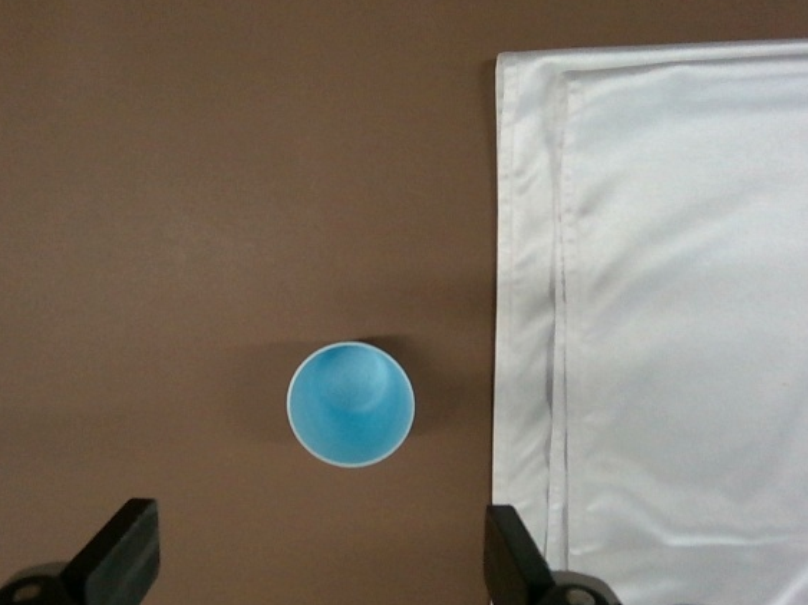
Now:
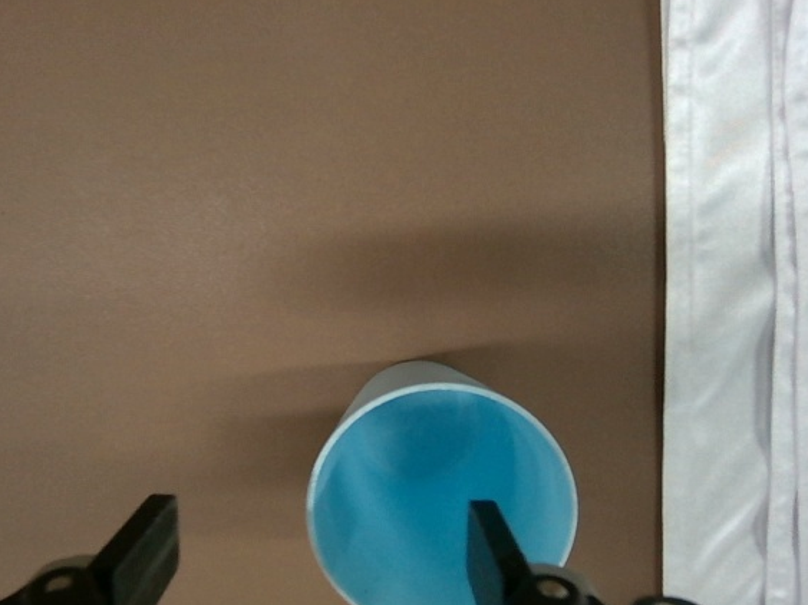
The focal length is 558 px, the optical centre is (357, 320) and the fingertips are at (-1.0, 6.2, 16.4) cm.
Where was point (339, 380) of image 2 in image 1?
[300, 347]
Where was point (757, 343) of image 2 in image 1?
[546, 343]
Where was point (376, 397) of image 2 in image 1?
[325, 347]
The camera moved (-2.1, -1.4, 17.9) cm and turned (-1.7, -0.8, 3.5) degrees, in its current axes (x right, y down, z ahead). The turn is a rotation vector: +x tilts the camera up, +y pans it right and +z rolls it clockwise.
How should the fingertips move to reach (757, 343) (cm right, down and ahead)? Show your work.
Same point in image 1: (546, 343)
Lens distortion: small
With the camera's turn undone = (546, 343) rotated by (1.7, 0.8, -3.5) degrees = (555, 315)
Parallax in x = 555 − 757 = -202 px
Pixels from centre = 555 − 357 = 198 px
Depth = (focal length × move right − pixels from centre × move ahead) / parallax = (558 × (-2.1) − 198 × 17.9) / (-202) = (-1171.8 − 3544.2) / (-202) = -4716 / (-202) = 23.3 cm
Right of the camera ≈ 16.9 cm
Down from the camera ≈ 1.0 cm
From the fingertips = (right, down, depth) − fingertips = (16.9, 1.0, 23.3) − (-1.0, 6.2, 16.4) = (17.9, -5.2, 6.9) cm
Between the fingers? no
